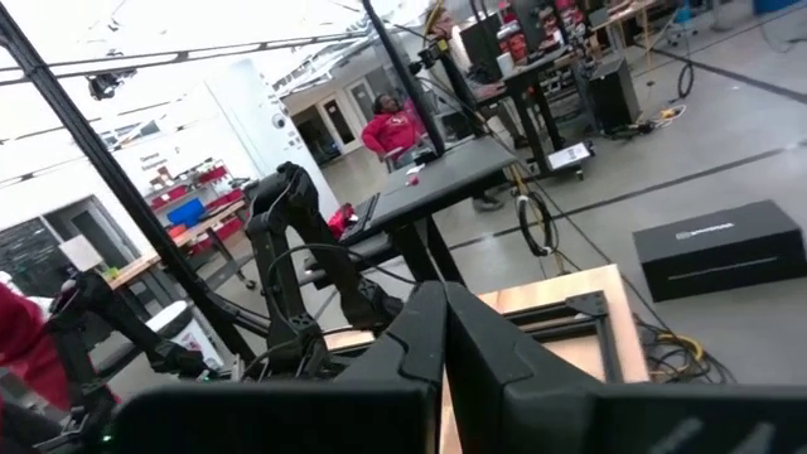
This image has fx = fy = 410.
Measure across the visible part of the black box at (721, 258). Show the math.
Physical span ≈ 32.1 cm
Opposite edges: (713, 214), (727, 288)
Span in pixels = √((727 − 713)² + (288 − 214)²) = 75 px
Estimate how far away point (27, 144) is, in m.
3.81
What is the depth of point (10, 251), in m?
3.57
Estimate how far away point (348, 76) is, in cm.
509.7
